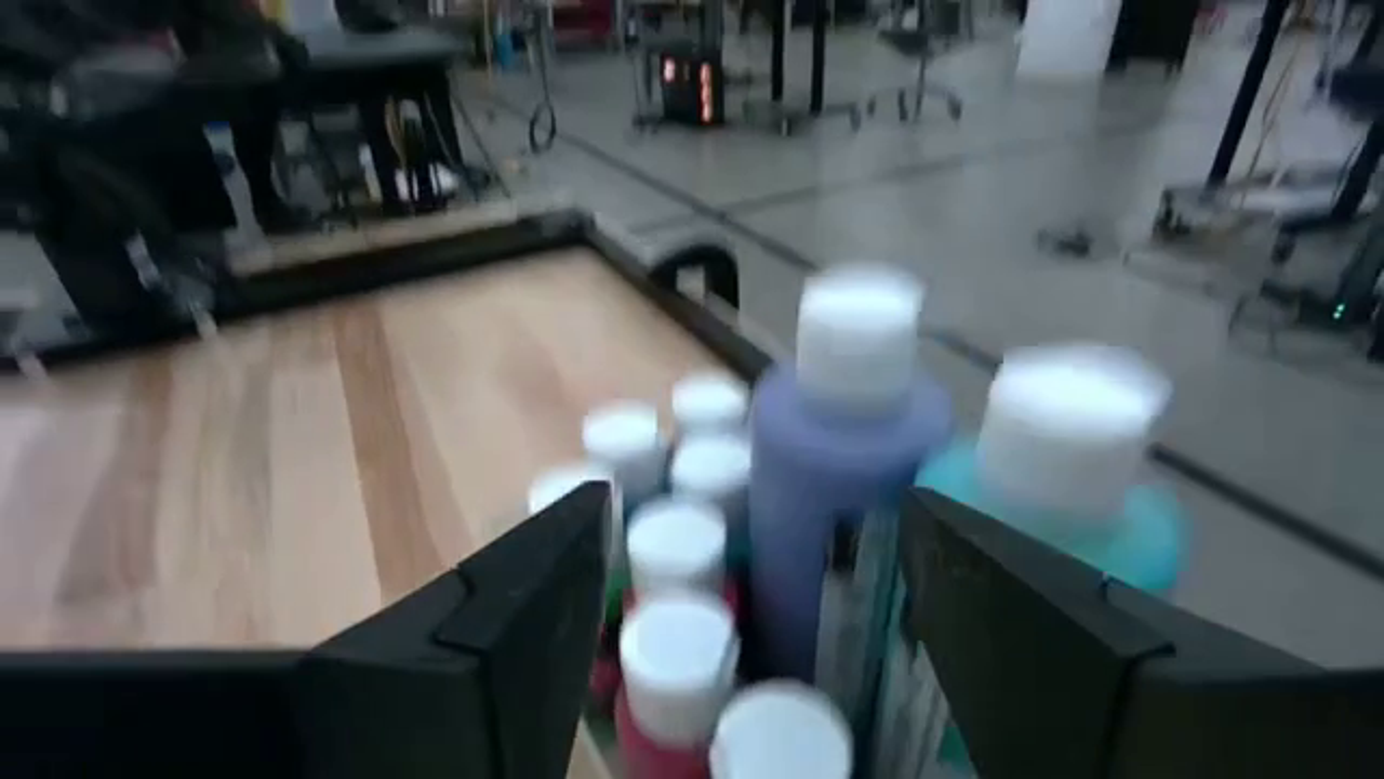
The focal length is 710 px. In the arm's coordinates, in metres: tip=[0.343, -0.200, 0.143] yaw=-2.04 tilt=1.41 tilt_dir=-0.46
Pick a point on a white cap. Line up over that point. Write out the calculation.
White cap: pixel (781, 738)
Where the gripper would land: (760, 759)
Gap right in the picture: about 0.005 m
Gap up in the picture: about 0.005 m
Picture right, in the arm's axes = (cos(yaw), sin(yaw)) = (cos(-2.04), sin(-2.04)) = (-0.452, -0.892)
Picture up, in the arm's axes = (-sin(yaw), cos(yaw)) = (0.892, -0.452)
Move = gap right * picture right + gap up * picture up = 0.005 * (-0.452, -0.892) + 0.005 * (0.892, -0.452) = (0.002, -0.007) m
New position = tip + move = (0.343, -0.200) + (0.002, -0.007) = (0.345, -0.207) m
Distance to move = sqrt(0.002^2 + (-0.007)^2) = 0.007 m
Lined up to begin with (within 0.02 m)? 0.007 < 0.02, so yes
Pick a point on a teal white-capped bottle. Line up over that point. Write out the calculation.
Teal white-capped bottle: pixel (1045, 468)
Where the gripper would land: (760, 759)
Gap right in the picture: about 0.053 m
Gap up in the picture: about 0.018 m
Picture right, in the arm's axes = (cos(yaw), sin(yaw)) = (cos(-2.04), sin(-2.04)) = (-0.452, -0.892)
Picture up, in the arm's axes = (-sin(yaw), cos(yaw)) = (0.892, -0.452)
Move = gap right * picture right + gap up * picture up = 0.053 * (-0.452, -0.892) + 0.018 * (0.892, -0.452) = (-0.008, -0.055) m
New position = tip + move = (0.343, -0.200) + (-0.008, -0.055) = (0.335, -0.255) m
Distance to move = sqrt((-0.008)^2 + (-0.055)^2) = 0.056 m
Lined up to begin with (within 0.02 m)? 0.056 >= 0.02, so no
